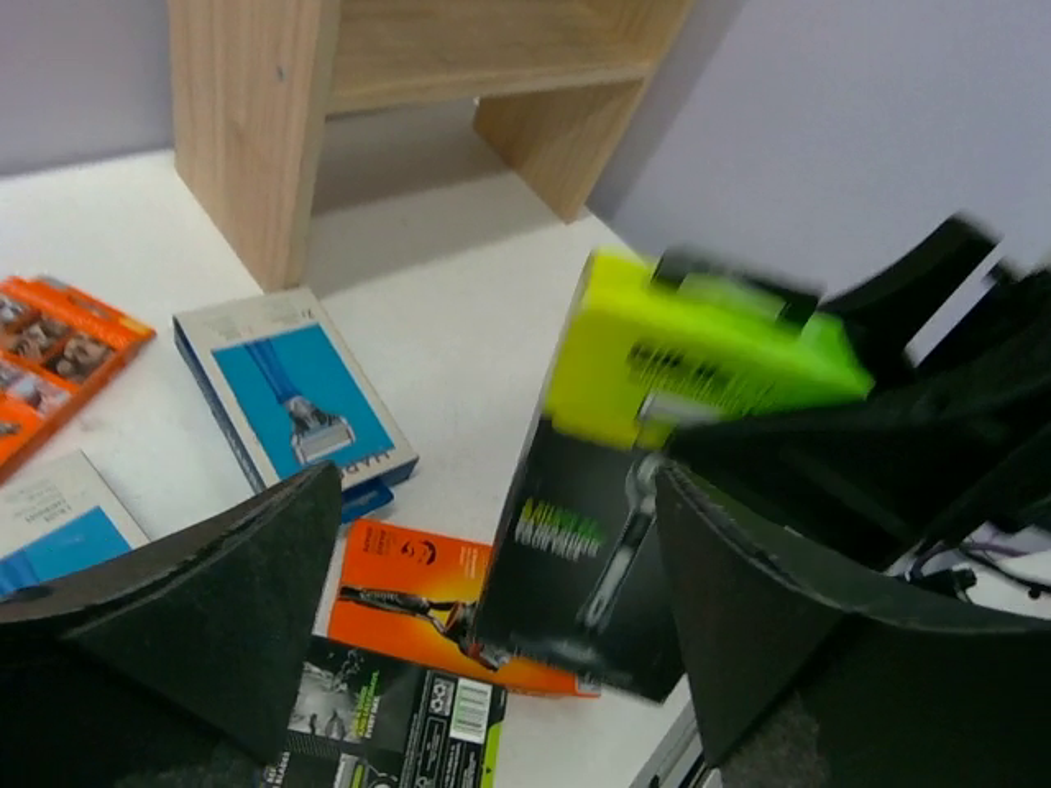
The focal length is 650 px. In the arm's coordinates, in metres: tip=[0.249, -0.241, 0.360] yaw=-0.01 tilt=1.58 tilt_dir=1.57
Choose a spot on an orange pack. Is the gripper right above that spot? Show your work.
Orange pack: pixel (411, 583)
Where the gripper would land: (339, 729)
Offset right in the picture ~ 0.036 m
Offset up in the picture ~ 0.107 m
Picture right, in the arm's axes = (cos(yaw), sin(yaw)) = (cos(-0.01), sin(-0.01)) = (1.000, -0.010)
Picture up, in the arm's axes = (-sin(yaw), cos(yaw)) = (0.010, 1.000)
Move = offset right * picture right + offset up * picture up = 0.036 * (1.000, -0.010) + 0.107 * (0.010, 1.000) = (0.037, 0.107) m
Target = tip + move = (0.249, -0.241) + (0.037, 0.107) = (0.286, -0.134) m
Length of the move = sqrt(0.037**2 + 0.107**2) = 0.113 m
Lined up (within 0.02 m)? 0.113 >= 0.02, so no
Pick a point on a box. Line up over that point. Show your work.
Box: pixel (289, 394)
Where the gripper would land: (339, 729)
Offset right in the picture ~ -0.079 m
Offset up in the picture ~ 0.233 m
Picture right, in the arm's axes = (cos(yaw), sin(yaw)) = (cos(-0.01), sin(-0.01)) = (1.000, -0.010)
Picture up, in the arm's axes = (-sin(yaw), cos(yaw)) = (0.010, 1.000)
Move = offset right * picture right + offset up * picture up = -0.079 * (1.000, -0.010) + 0.233 * (0.010, 1.000) = (-0.077, 0.234) m
Target = tip + move = (0.249, -0.241) + (-0.077, 0.234) = (0.172, -0.007) m
Length of the move = sqrt((-0.077)**2 + 0.234**2) = 0.246 m
Lined up to begin with (within 0.02 m)? 0.246 >= 0.02, so no
